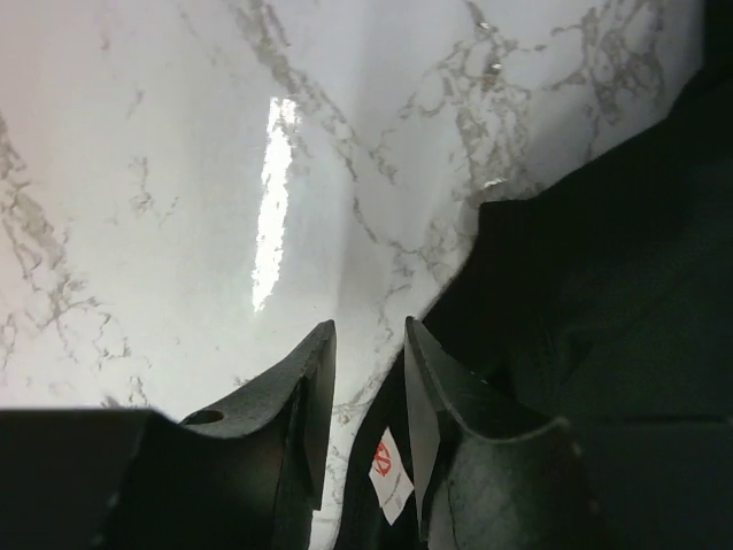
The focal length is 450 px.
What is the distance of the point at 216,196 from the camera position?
0.15 meters

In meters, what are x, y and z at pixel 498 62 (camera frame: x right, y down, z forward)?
(0.038, -0.062, 0.129)

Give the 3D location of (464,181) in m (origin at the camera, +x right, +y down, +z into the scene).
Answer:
(0.032, -0.030, 0.144)

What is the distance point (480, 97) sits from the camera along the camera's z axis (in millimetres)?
133

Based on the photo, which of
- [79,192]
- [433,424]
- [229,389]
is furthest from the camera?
[229,389]

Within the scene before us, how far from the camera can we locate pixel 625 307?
0.13 m

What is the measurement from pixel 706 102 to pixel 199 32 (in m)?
0.14

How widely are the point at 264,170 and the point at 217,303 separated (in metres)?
0.05

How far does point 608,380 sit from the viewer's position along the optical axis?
140 millimetres

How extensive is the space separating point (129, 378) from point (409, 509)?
0.12 m

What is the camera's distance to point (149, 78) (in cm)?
13.5

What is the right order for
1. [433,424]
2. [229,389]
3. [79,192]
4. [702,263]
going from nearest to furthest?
[433,424] → [702,263] → [79,192] → [229,389]

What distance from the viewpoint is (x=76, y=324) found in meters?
0.17

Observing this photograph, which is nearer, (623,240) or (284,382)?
(284,382)

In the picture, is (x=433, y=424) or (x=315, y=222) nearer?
(x=433, y=424)

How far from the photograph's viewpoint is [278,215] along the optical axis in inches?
5.98

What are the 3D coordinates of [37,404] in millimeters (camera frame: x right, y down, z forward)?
(-142, 56, 193)

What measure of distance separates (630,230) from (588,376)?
4.8cm

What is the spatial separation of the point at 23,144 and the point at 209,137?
0.06 meters

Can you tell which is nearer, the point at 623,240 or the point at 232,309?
the point at 623,240

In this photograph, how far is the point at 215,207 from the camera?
0.15m

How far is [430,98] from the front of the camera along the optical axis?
134mm

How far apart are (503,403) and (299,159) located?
0.10 m
